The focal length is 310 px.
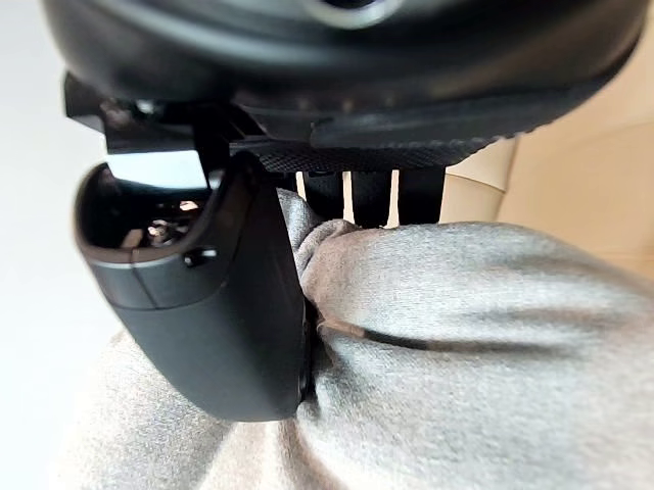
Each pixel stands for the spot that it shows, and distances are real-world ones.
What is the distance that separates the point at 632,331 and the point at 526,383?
2.4 cm

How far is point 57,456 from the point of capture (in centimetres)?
9.1

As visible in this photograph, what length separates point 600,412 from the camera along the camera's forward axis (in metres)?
0.061

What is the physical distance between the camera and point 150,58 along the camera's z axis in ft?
0.136

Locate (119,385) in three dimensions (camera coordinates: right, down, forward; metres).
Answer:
(-0.066, 0.042, 0.094)

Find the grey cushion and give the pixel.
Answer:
[460, 348]

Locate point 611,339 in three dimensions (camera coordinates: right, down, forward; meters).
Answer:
(0.059, 0.019, 0.065)

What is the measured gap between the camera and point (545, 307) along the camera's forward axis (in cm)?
7.2

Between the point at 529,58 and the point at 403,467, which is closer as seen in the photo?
the point at 529,58

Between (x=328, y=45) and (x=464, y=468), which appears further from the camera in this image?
(x=464, y=468)

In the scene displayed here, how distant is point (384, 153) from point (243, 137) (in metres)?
0.034

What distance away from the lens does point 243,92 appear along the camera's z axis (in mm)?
47

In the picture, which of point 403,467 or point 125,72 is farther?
point 403,467

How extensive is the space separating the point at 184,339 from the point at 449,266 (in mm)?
61

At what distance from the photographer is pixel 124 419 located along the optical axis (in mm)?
90

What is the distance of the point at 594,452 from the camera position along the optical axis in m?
0.059

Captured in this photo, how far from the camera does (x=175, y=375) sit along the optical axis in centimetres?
6.6
